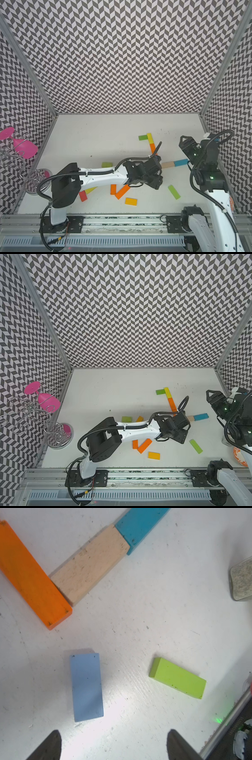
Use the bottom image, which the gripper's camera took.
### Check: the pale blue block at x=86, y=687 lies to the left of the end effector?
yep

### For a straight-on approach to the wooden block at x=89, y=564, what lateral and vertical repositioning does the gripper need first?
left by 0.6 inches and up by 3.6 inches

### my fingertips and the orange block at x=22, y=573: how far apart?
5.3 inches

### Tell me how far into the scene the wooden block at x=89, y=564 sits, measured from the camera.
6.0 inches

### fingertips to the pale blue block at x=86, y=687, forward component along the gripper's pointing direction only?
2.1 inches

